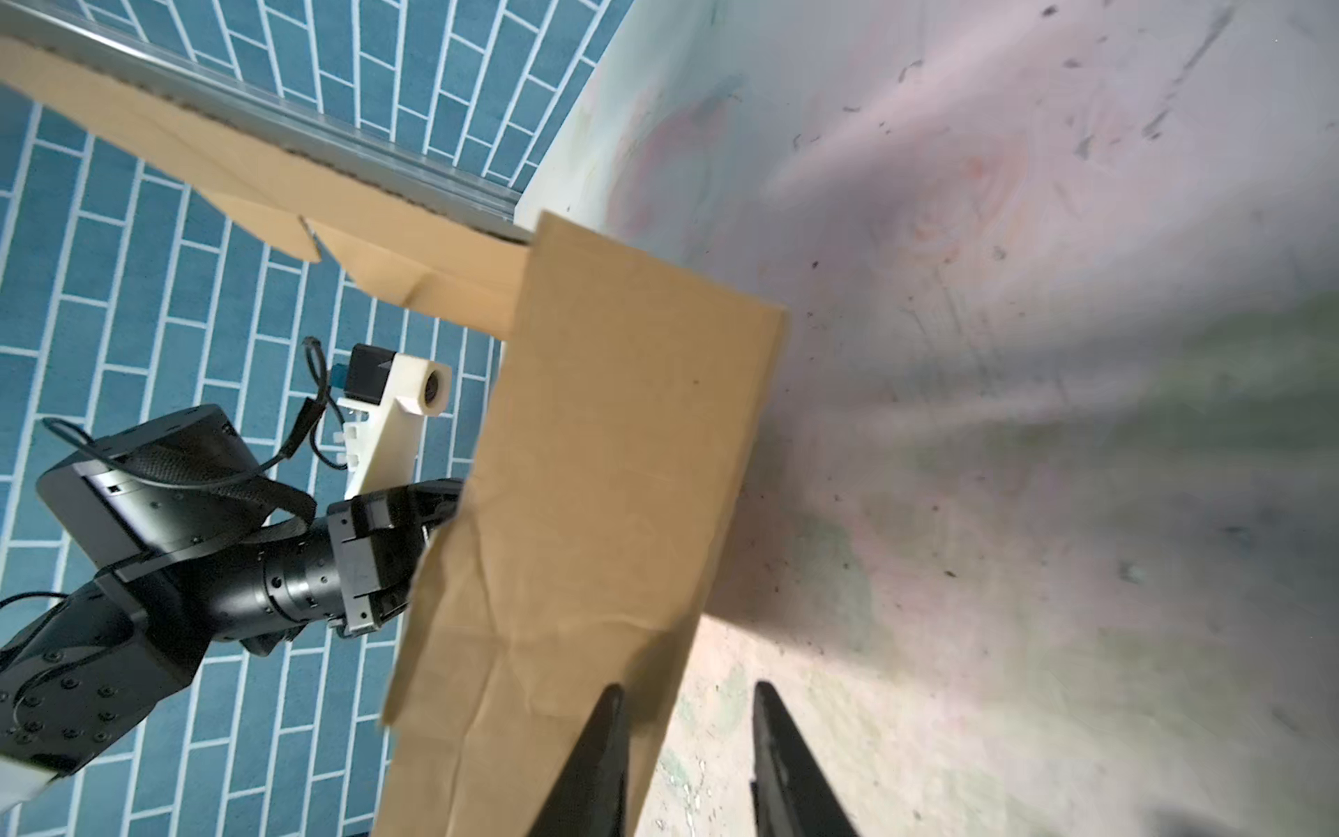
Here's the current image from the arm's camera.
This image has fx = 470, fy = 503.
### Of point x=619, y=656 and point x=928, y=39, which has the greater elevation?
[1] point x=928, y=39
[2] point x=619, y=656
2

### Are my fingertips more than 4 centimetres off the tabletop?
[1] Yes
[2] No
1

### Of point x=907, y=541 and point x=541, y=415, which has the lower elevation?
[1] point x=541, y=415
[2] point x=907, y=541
2

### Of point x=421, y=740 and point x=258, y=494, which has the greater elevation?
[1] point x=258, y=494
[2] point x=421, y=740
1

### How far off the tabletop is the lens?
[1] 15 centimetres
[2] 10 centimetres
1

